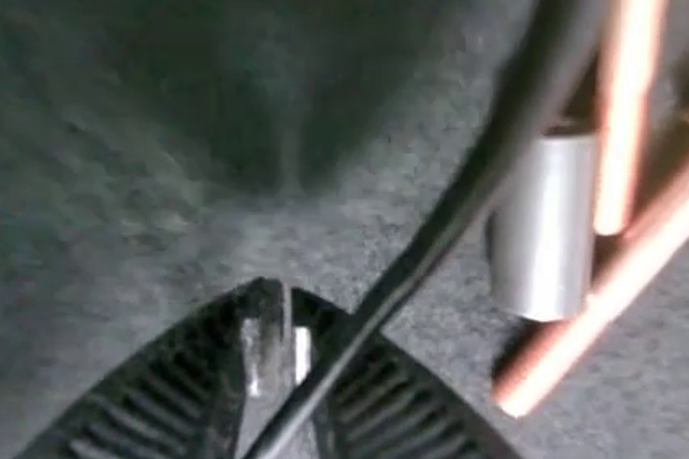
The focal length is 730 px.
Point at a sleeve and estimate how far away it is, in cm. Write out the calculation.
Position in the image: (541, 223)
Edge pixels: (489, 217), (591, 221)
Size in the image = √((591 - 489)² + (221 - 217)²) = 102 px
True size ≈ 1.8 cm
Depth = focal length · true size / size in the image = 730 · 1.8 / 102 = 12.9 cm
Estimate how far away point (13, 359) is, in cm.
14.1
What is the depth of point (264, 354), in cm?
11.9
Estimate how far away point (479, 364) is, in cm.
15.0
